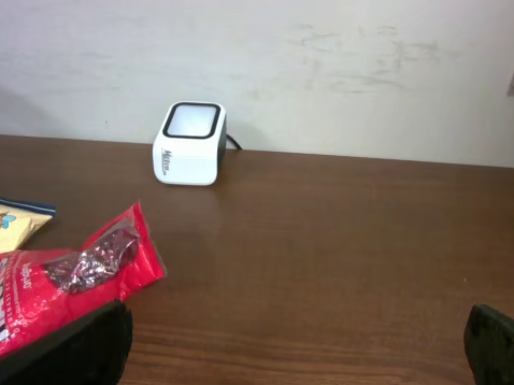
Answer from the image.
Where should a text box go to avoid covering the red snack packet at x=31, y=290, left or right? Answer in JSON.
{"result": "right"}

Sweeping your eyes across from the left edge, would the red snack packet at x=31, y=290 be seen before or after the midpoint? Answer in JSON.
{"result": "before"}

